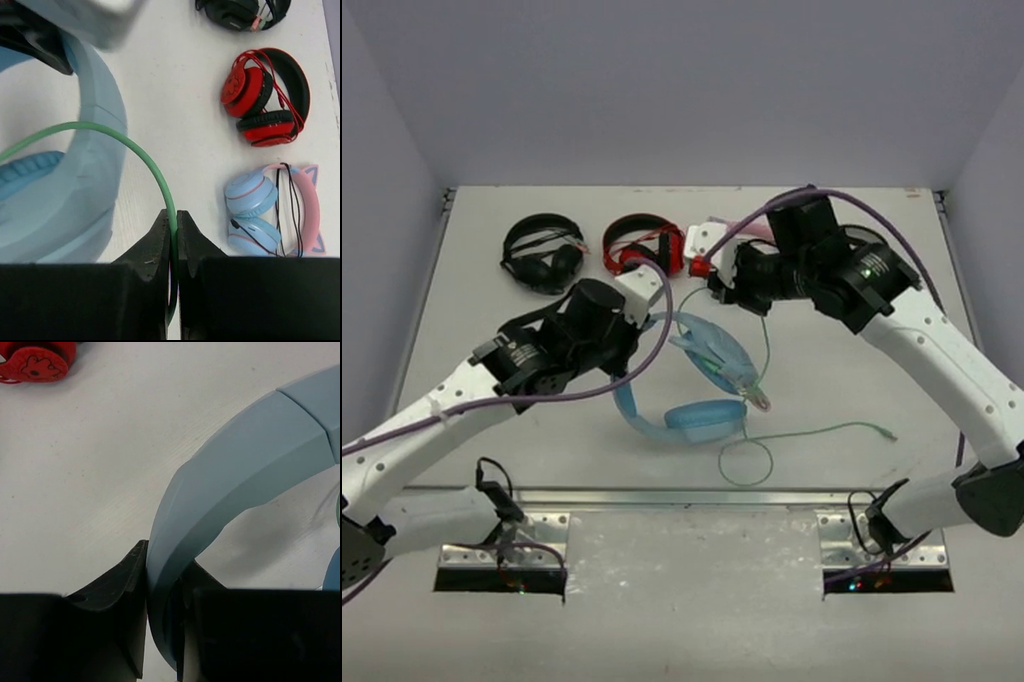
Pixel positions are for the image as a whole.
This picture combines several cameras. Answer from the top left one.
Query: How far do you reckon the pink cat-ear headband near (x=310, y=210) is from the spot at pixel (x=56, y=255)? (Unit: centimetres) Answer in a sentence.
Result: The actual distance between the pink cat-ear headband near (x=310, y=210) and the spot at pixel (x=56, y=255) is close to 50.0 cm.
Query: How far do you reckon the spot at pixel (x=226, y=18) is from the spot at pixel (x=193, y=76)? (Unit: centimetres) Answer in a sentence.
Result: The actual distance between the spot at pixel (x=226, y=18) and the spot at pixel (x=193, y=76) is close to 10.7 cm.
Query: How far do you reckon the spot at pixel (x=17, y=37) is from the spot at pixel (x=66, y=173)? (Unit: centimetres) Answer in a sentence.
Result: The actual distance between the spot at pixel (x=17, y=37) and the spot at pixel (x=66, y=173) is close to 10.2 cm.
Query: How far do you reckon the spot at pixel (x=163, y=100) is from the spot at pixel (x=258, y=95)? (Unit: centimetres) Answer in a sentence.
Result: The actual distance between the spot at pixel (x=163, y=100) and the spot at pixel (x=258, y=95) is close to 15.0 cm.
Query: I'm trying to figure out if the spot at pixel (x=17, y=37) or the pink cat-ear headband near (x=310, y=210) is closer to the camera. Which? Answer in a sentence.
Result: Of the pink cat-ear headband near (x=310, y=210) and the spot at pixel (x=17, y=37), the one nearer the lens is the spot at pixel (x=17, y=37).
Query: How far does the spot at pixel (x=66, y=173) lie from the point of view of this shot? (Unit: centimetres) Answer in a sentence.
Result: The spot at pixel (x=66, y=173) is at a depth of 13.3 cm.
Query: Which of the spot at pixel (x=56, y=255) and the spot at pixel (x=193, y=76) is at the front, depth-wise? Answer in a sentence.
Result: In the depth comparison of the spot at pixel (x=56, y=255) and the spot at pixel (x=193, y=76), the closer one is the spot at pixel (x=56, y=255).
